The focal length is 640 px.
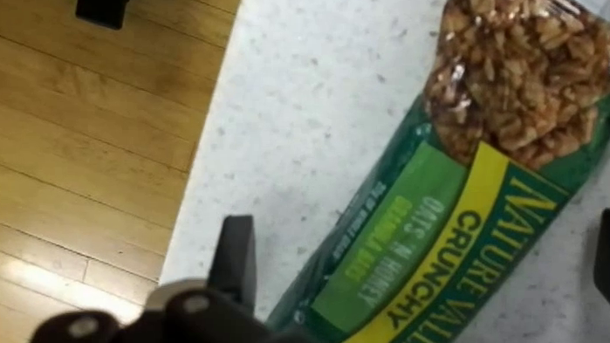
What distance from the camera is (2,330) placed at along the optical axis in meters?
1.297

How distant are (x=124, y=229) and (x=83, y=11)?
0.404 m

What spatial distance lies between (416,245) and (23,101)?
43.90 inches

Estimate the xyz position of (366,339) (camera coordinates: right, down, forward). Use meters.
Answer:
(0.015, 0.042, 0.161)

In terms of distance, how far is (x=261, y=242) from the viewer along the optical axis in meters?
0.183

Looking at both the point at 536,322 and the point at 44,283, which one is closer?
the point at 536,322

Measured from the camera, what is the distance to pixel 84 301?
48.95 inches

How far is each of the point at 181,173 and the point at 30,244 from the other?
1.146ft

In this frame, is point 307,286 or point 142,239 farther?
point 142,239

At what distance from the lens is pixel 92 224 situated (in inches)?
46.65

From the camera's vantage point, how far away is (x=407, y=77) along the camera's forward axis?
16.2 centimetres

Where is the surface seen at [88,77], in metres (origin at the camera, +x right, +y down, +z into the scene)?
(-0.371, -0.162, 1.093)

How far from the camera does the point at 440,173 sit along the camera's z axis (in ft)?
0.476

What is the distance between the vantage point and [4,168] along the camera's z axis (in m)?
1.176

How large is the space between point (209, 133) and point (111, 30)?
0.961m

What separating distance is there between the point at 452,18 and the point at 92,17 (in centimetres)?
93.6

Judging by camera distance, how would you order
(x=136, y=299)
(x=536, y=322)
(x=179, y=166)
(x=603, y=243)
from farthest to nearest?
(x=136, y=299) → (x=179, y=166) → (x=536, y=322) → (x=603, y=243)

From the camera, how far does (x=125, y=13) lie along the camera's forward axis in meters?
1.048

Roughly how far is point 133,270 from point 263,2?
1.111 metres

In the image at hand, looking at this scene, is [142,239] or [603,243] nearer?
[603,243]

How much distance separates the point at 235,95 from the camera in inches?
6.70

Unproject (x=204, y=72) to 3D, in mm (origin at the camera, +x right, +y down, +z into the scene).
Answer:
(-167, -166, 1058)

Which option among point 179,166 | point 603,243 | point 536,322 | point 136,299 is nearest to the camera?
point 603,243
